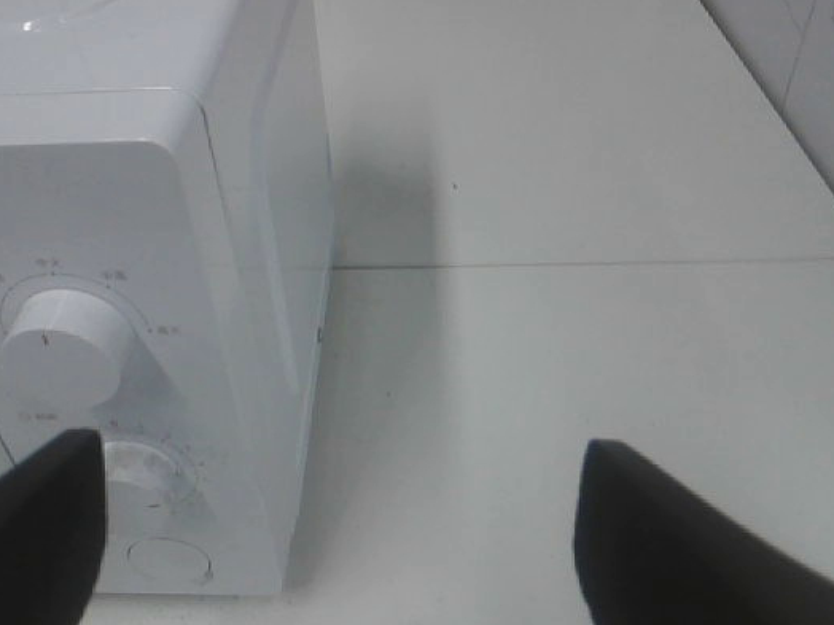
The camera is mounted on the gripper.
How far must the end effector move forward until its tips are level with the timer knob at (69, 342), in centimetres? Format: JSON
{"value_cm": 11.4}
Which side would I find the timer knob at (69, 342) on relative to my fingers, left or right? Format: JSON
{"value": "left"}
